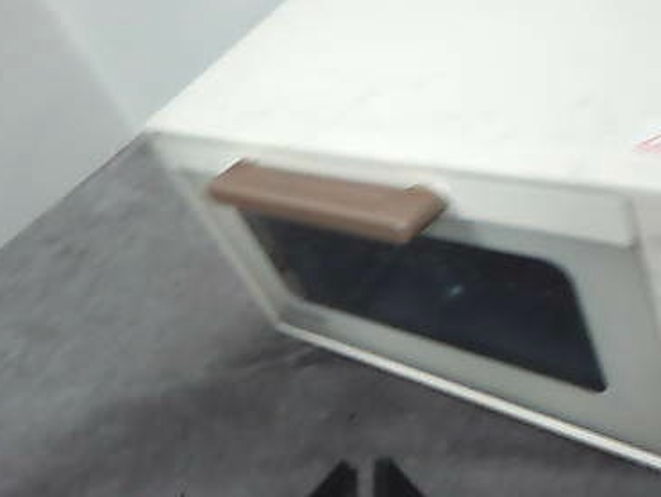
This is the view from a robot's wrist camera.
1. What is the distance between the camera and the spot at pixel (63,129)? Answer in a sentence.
The picture puts the spot at pixel (63,129) at a depth of 135.7 centimetres.
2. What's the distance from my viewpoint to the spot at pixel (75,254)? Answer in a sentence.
From the lens, the spot at pixel (75,254) is about 84.6 centimetres away.
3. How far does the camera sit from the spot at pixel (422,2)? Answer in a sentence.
The range from the camera to the spot at pixel (422,2) is 44.3 centimetres.
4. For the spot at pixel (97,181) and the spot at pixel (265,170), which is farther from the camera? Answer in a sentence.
Between the spot at pixel (97,181) and the spot at pixel (265,170), the greater distance from the camera belongs to the spot at pixel (97,181).
